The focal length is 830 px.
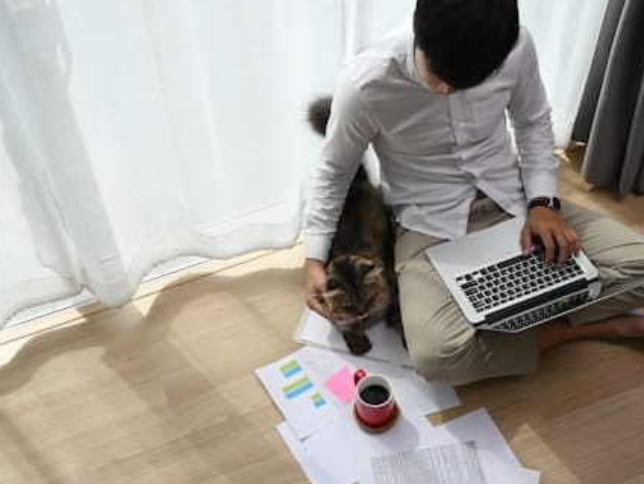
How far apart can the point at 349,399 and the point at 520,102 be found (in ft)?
2.35

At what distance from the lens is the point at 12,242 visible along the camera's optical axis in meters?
1.74

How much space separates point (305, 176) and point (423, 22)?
67cm

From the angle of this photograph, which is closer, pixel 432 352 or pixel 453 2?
pixel 453 2

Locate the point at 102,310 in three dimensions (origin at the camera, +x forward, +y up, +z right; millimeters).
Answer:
(1949, -161, -519)

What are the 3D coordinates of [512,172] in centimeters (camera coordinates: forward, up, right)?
(177, 15, 41)

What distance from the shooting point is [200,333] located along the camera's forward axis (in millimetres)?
1894

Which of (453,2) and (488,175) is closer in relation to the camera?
(453,2)

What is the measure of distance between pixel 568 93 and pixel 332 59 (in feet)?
2.31

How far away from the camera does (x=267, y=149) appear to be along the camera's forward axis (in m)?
1.82

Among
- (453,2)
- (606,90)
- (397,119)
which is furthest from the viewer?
(606,90)

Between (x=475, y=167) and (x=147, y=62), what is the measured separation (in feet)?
2.25

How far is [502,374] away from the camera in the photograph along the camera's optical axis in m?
1.72

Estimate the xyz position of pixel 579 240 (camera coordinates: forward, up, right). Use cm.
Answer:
(176, 0, 55)

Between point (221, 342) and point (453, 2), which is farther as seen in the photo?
point (221, 342)

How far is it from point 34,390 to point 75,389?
91 millimetres

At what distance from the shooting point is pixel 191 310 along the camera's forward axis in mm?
1941

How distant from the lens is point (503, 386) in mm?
1768

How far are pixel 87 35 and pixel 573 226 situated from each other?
1.07 metres

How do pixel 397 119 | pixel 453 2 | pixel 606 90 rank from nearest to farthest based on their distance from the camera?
pixel 453 2, pixel 397 119, pixel 606 90

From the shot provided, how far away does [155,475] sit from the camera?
5.50 ft

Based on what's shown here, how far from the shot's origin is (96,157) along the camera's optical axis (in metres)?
1.66

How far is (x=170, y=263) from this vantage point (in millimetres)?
2009
